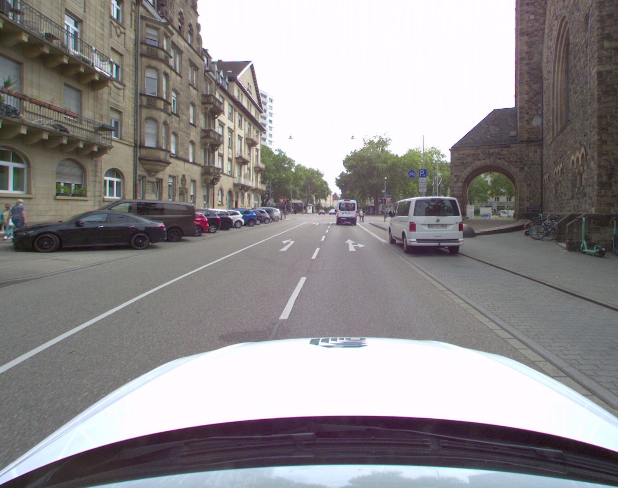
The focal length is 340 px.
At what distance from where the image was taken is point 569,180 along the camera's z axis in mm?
16619

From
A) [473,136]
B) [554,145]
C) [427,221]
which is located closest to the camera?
[427,221]

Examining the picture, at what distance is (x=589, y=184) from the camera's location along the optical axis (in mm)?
12864

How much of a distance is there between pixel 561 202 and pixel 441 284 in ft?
57.7

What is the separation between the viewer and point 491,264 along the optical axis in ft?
30.1

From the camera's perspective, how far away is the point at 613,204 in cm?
1177

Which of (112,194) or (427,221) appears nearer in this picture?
(427,221)

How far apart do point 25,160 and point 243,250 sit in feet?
35.2

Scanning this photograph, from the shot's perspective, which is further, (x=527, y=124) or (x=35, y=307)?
(x=527, y=124)

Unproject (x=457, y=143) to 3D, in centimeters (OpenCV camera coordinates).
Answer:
(1326, -882, 2887)

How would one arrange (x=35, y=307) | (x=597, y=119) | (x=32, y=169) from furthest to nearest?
(x=32, y=169), (x=597, y=119), (x=35, y=307)

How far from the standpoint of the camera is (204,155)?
3601 centimetres

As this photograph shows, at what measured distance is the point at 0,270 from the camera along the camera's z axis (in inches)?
353

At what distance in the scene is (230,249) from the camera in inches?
550

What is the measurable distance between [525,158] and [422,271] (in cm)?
2431

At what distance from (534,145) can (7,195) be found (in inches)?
1289

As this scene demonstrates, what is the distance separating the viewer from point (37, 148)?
624 inches

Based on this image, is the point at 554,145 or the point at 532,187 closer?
the point at 554,145

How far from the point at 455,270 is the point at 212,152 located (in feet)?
111

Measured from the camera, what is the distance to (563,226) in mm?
12593

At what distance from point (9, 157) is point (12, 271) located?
9.34 metres

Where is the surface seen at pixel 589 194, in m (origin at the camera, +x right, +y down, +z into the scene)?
(11.37, -1.97, 12.97)

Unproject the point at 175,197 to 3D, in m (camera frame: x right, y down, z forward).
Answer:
(-11.18, -4.06, 29.85)
